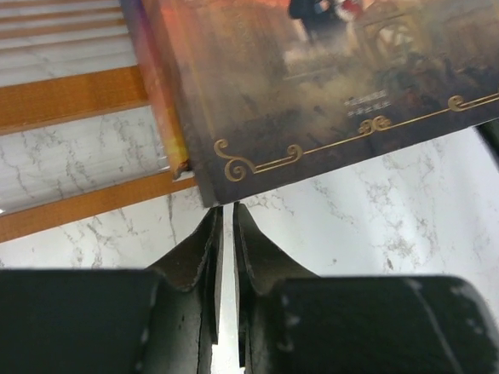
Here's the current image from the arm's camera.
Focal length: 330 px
To push the bare marble at <25, 169> toward the gripper, which side of it should your hand go on, right or left, as seen from the camera? left
Suppose a hand passes sideways just in front of the lens, blocking the dark book at <308, 71> earlier than the bare marble at <25, 169>. From which side, right or left, did it enter? right
Suppose the picture is drawn on a screen starting at its top row. Which shows up first, the bare marble at <25, 169> or the dark book at <308, 71>? the dark book
Suppose you skip the dark book at <308, 71> except when it is nearer the camera than the bare marble at <25, 169>. Do you skip the dark book at <308, 71>? no
